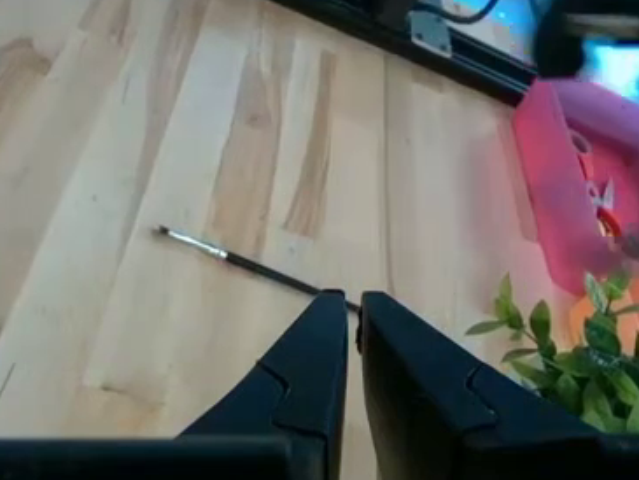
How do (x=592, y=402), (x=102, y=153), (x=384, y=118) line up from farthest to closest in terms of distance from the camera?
(x=384, y=118) > (x=102, y=153) > (x=592, y=402)

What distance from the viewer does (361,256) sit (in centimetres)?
43.2

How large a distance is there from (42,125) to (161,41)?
141mm

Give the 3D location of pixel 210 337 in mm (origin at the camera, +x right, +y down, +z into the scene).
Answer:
(-65, 58, 343)

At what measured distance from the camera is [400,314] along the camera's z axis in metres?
0.10

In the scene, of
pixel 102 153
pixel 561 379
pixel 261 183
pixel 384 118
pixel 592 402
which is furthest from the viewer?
pixel 384 118

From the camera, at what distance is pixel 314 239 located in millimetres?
421

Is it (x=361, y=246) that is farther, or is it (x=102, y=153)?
(x=361, y=246)

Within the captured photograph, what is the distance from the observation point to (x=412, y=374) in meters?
0.07

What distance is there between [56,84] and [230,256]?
17.5 cm

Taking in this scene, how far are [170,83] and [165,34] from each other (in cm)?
5.9

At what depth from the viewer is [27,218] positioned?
0.33 meters

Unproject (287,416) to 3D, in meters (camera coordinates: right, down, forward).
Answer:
(-0.003, 0.019, 0.062)

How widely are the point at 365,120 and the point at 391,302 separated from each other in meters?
0.45

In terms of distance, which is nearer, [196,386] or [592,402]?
[592,402]

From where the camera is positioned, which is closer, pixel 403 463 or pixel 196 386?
pixel 403 463

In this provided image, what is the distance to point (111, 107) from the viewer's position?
1.333ft

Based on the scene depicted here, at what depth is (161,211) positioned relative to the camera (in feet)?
1.24

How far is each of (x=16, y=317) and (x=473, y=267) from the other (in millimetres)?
341

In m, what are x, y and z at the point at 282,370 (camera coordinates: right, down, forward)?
(-0.005, 0.017, 0.073)

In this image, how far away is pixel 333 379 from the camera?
2.84 inches

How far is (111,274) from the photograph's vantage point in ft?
1.10

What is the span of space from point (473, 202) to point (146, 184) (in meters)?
0.30
